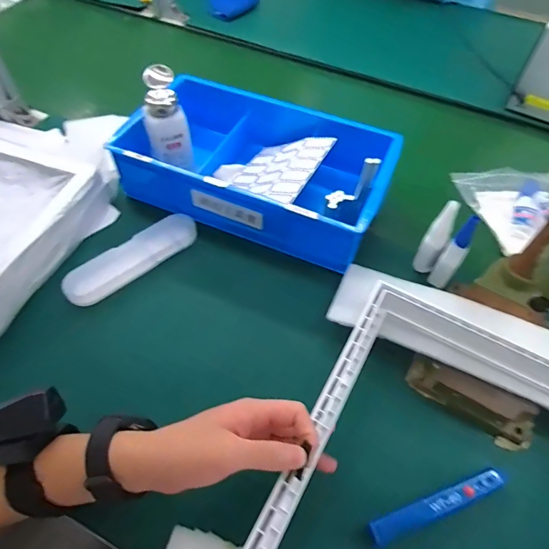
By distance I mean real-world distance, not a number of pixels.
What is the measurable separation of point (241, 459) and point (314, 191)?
12.76 inches

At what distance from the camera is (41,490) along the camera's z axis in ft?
1.055

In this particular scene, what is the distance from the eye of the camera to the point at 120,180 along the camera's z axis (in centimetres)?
58.1

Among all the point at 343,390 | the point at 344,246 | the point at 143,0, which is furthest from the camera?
the point at 143,0

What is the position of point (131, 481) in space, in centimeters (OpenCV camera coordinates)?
(-10.8, 15.7, 30.8)

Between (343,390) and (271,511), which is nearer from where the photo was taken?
(271,511)

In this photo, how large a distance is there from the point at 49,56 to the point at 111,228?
2.972 ft

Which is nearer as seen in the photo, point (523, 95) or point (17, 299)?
point (17, 299)

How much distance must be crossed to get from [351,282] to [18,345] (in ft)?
1.266

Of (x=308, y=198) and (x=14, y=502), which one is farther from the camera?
(x=308, y=198)

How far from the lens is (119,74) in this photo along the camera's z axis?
132.3 centimetres

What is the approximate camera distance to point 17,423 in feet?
1.047

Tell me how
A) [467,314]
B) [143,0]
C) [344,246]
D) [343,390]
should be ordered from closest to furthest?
[343,390] < [467,314] < [344,246] < [143,0]

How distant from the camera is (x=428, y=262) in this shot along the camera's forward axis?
0.503 meters

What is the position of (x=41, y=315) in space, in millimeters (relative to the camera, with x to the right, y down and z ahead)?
(-271, 48, 475)

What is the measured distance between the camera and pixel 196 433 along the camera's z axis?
0.310m

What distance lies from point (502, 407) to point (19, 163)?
67.3cm

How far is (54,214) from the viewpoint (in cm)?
50.1

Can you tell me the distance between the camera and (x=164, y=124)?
0.527m

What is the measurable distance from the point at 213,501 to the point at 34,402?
0.175 meters

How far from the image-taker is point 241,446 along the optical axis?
307 millimetres

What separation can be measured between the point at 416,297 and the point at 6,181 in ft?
1.782

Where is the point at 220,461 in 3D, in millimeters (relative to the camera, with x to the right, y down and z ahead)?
(-40, 139, 303)
